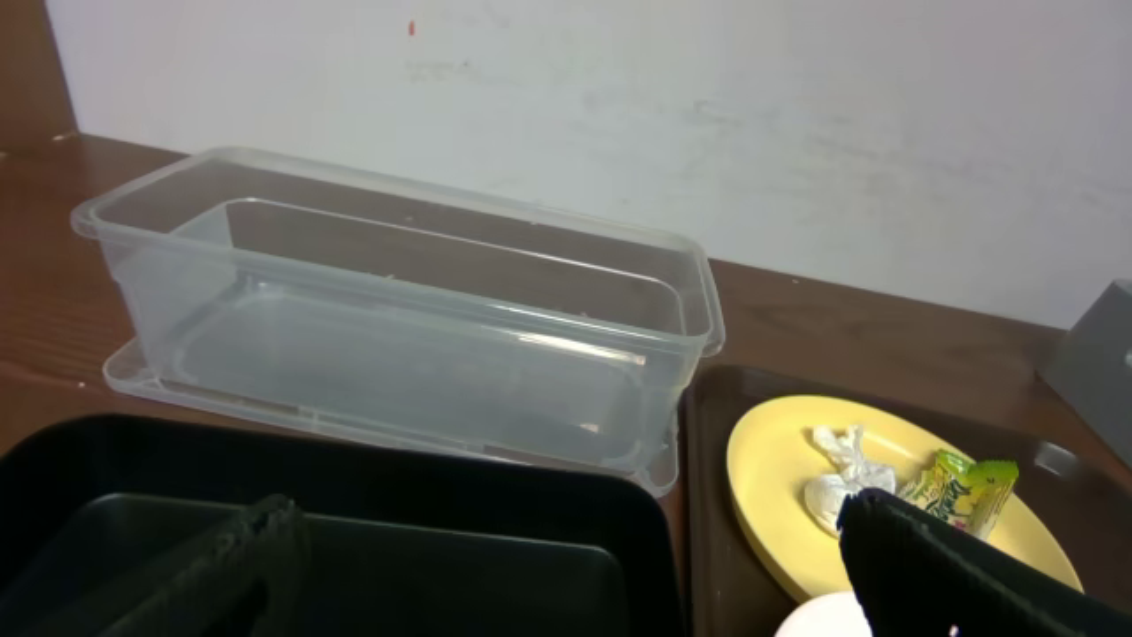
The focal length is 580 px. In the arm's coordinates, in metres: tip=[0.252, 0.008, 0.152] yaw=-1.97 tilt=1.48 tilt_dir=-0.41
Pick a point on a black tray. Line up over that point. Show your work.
Black tray: pixel (469, 547)
Spot straight below the gripper: below the image
Gap right in the image ≈ -0.015 m
Gap up in the image ≈ 0.111 m
Image right, in the arm's axes = (cos(yaw), sin(yaw)) = (cos(-1.97), sin(-1.97)) = (-0.389, -0.921)
Image up, in the arm's axes = (-sin(yaw), cos(yaw)) = (0.921, -0.389)
Move = gap right × image right + gap up × image up = -0.015 × (-0.389, -0.921) + 0.111 × (0.921, -0.389) = (0.108, -0.029) m
Goal = tip + move = (0.252, 0.008) + (0.108, -0.029) = (0.360, -0.021) m
Distance to move = √(0.108² + (-0.029)²) = 0.112 m
Lined up to begin with (within 0.02 m)? 0.112 ≥ 0.02, so no
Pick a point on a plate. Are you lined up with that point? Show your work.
Plate: pixel (775, 459)
Spot straight below the gripper: below the image
Gap right in the image ≈ 0.161 m
Gap up in the image ≈ 0.195 m
Image right, in the arm's axes = (cos(yaw), sin(yaw)) = (cos(-1.97), sin(-1.97)) = (-0.389, -0.921)
Image up, in the arm's axes = (-sin(yaw), cos(yaw)) = (0.921, -0.389)
Move = gap right × image right + gap up × image up = 0.161 × (-0.389, -0.921) + 0.195 × (0.921, -0.389) = (0.117, -0.224) m
Goal = tip + move = (0.252, 0.008) + (0.117, -0.224) = (0.369, -0.216) m
Distance to move = √(0.117² + (-0.224)²) = 0.253 m
Lined up (within 0.02 m)? 0.253 ≥ 0.02, so no
